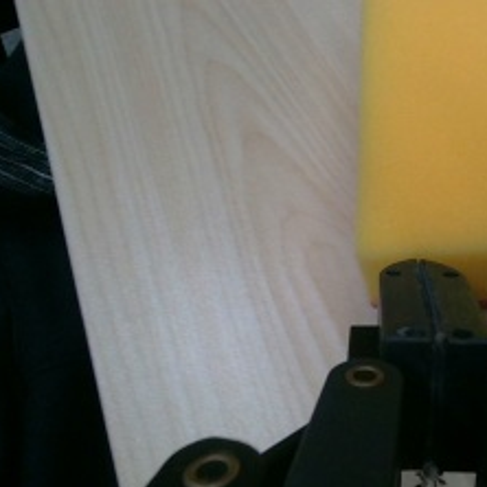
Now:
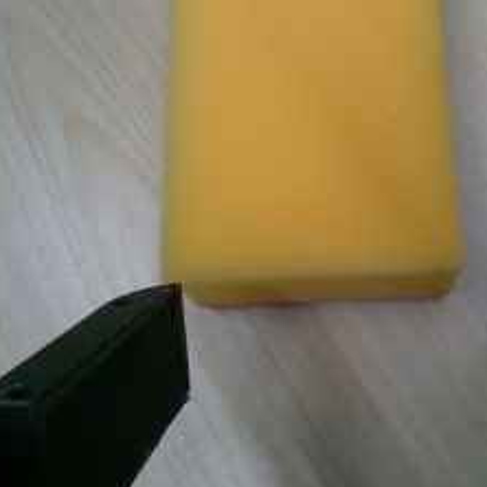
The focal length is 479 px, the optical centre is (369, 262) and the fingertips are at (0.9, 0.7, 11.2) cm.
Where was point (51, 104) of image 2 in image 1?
[235, 122]
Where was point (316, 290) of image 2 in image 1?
out of view
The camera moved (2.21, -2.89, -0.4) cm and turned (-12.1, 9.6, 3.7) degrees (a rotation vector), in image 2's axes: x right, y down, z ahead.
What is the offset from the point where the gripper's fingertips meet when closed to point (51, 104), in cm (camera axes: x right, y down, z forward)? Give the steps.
Same point in image 1: (235, 122)
Lens distortion: small
With the camera's turn undone = (235, 122) rotated by (12.1, -9.6, -3.7) degrees = (111, 2)
Disparity in y = 2 - 104 = -102 px
Pixels from centre = 2 - 262 = -260 px
Depth = (focal length * move down - pixels from centre * move ahead) / disparity = (479 * (-2.89) - (-260) * (-0.4)) / (-102) = (-1384.31 - 104) / (-102) = -1488.31 / (-102) = 14.6 cm
Right of the camera ≈ -9.9 cm
Down from the camera ≈ -4.9 cm
Offset = (right, down, depth) - fingertips = (-9.9, -4.9, 14.6) - (0.9, 0.7, 11.2) = (-10.8, -5.6, 3.4) cm
Would the fingertips close on that exact spot? no
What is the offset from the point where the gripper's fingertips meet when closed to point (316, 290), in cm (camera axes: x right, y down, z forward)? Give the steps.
Same point in image 1: out of view, so can't triangulate
Depth ≈ 11.8 cm
Right of the camera = (x - centre x) * depth / focal length = (316 - 369) * 11.8 / 479 = -1.3 cm
Down from the camera = (y - centre y) * depth / focal length = (290 - 262) * 11.8 / 479 = 0.7 cm
Offset = (right, down, depth) - fingertips = (-1.3, 0.7, 11.8) - (0.9, 0.7, 11.2) = (-2.2, 0.0, 0.6) cm
Would the fingertips close on that exact spot? maybe
